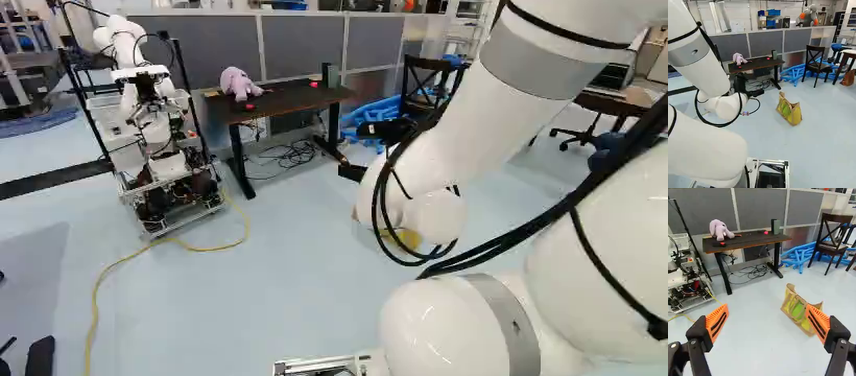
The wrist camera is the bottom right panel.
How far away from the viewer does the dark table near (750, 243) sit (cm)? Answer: 117.1 cm.
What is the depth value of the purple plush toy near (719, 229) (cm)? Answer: 122.6 cm.
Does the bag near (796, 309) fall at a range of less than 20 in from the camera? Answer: Nope.
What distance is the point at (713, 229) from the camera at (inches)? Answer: 49.4 in.
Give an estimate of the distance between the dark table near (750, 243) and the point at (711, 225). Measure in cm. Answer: 53.6 cm.
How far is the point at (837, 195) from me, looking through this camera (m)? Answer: 1.893 m.
